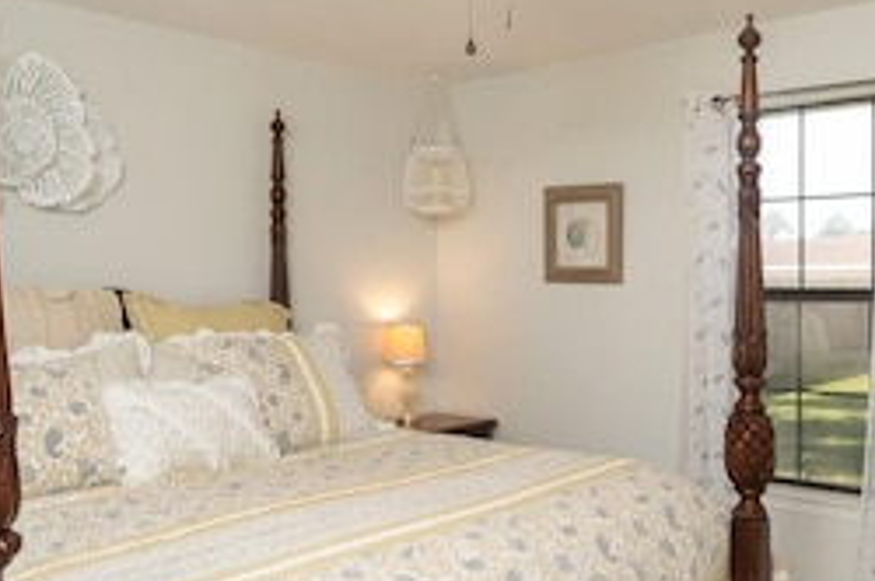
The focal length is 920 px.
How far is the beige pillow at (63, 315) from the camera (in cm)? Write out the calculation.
Edge pixels: (4, 319), (122, 314)
Actual span: about 38.6 cm
Span in pixels = sqrt((122 - 4)^2 + (319 - 314)^2) = 118 px
Depth = focal length * actual span / span in pixels = 920 * 38.6 / 118 = 300.9 cm
